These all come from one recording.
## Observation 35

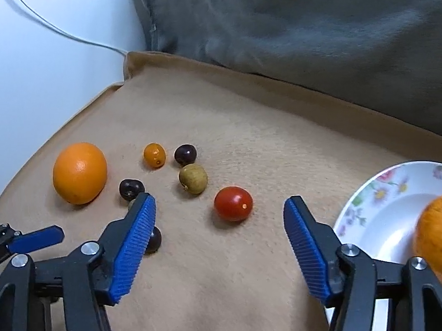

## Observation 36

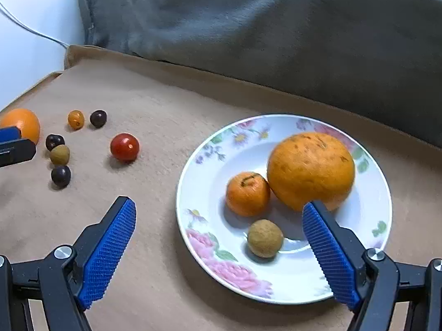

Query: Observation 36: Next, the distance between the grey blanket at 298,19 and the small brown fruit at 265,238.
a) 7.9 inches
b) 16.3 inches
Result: a
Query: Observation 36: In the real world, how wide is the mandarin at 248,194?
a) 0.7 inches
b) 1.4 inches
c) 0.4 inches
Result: b
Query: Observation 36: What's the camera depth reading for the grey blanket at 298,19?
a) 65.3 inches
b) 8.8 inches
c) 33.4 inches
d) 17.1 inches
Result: b
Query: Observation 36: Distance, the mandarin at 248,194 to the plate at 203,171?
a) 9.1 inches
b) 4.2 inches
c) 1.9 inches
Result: c
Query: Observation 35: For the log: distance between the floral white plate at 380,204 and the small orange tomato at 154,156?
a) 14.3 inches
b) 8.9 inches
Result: b
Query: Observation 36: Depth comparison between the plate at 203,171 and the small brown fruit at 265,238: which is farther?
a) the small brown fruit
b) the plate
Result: b
